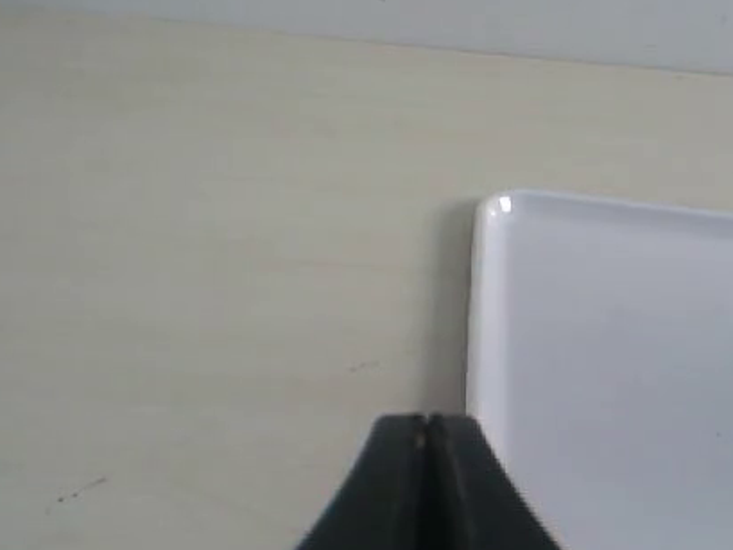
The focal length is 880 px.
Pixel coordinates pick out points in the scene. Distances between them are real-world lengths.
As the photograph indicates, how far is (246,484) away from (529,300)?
0.550 feet

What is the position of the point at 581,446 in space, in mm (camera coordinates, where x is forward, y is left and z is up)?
(355, -87, -70)

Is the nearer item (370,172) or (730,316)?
(730,316)

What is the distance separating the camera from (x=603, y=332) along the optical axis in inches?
16.18

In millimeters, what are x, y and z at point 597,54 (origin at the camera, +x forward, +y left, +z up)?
(669, -179, 171)

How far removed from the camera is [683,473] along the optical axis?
0.346m

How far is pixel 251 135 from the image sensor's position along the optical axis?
1.790ft

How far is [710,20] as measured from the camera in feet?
2.115

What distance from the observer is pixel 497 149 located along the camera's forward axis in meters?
0.551

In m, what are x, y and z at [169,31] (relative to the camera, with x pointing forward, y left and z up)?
(0.664, 0.146, 0.181)

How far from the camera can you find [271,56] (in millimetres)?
641

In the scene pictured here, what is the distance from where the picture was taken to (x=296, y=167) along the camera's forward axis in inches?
20.40

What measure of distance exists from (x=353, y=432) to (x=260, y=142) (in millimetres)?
240

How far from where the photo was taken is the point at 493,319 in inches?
16.12

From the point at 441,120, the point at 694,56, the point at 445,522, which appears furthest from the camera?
the point at 694,56

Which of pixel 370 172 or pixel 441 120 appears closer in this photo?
pixel 370 172

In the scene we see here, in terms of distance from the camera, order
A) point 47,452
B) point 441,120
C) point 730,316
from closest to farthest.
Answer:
point 47,452
point 730,316
point 441,120

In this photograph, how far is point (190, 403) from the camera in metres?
0.367

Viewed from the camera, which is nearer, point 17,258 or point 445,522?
point 445,522

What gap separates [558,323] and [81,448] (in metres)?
0.214

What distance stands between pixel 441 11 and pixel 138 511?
45.8cm

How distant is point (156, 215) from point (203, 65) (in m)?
0.187

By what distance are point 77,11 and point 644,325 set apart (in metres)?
0.492
